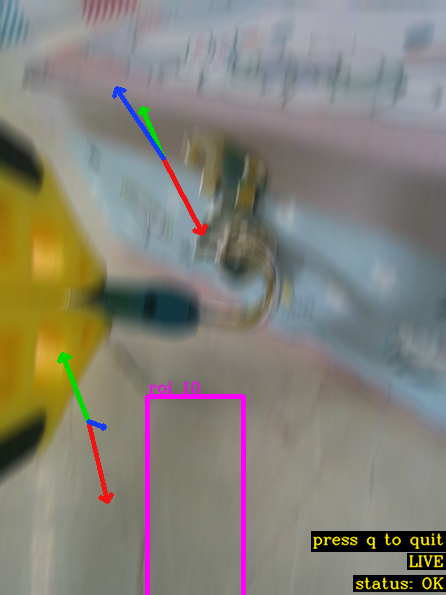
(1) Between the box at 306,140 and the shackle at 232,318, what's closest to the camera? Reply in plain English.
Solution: The box is nearer the lens.
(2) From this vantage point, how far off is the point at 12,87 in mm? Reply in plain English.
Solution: It's 363 mm away.
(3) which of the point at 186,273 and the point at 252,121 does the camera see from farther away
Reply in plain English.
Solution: The farther one is the point at 186,273.
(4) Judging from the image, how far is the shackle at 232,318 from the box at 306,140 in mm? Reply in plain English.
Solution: Roughly 45 mm in a straight line.
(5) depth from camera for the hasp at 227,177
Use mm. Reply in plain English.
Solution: 79 mm or so.
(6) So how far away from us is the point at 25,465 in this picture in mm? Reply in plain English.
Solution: 109 mm from the camera.
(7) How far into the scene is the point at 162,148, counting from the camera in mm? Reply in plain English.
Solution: Estimated at 86 mm.
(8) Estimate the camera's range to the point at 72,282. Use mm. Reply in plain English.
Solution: Close to 73 mm.
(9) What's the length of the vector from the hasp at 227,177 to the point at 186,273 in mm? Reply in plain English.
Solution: Roughly 61 mm.
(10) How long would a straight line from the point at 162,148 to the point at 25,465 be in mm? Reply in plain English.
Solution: My estimate is 100 mm.
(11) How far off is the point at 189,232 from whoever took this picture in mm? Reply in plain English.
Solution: It's roughly 114 mm from the lens.
